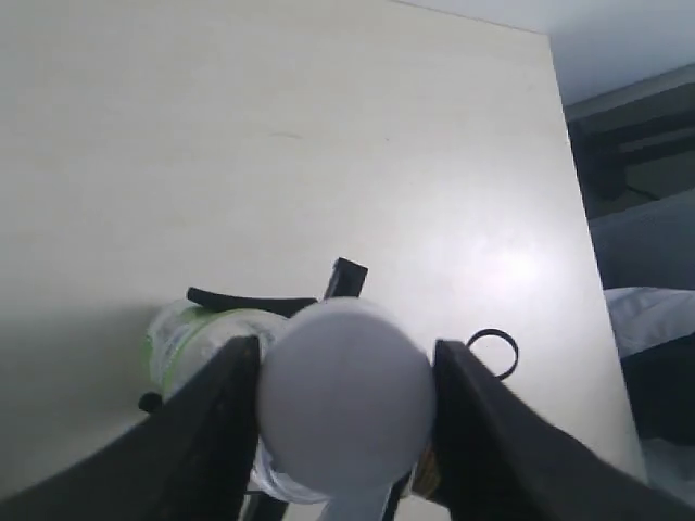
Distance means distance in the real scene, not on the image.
**Question:** How far off is the point at <488, 462> from the point at <490, 268>?
**Answer:** About 50.1 centimetres.

**Question:** Identify whichever of the point at <50, 38> and the point at <350, 429> lies farther from the camera.
**Answer:** The point at <50, 38>.

**Question:** Work out how far the point at <488, 462> is from the camera's viewpoint.
**Answer:** About 8.4 centimetres.

**Question:** For this image, is the camera closer to the point at <490, 268> or not, when compared with the point at <358, 377>? Write 1 for yes and 0 for no.
**Answer:** 0

**Question:** Could you estimate how much farther the point at <576, 216> is from the camera than the point at <34, 154>?
**Answer:** About 37.1 centimetres.

**Question:** I'd like to know the distance between the point at <34, 154> and the point at <50, 38>.
**Answer:** About 7.6 centimetres.

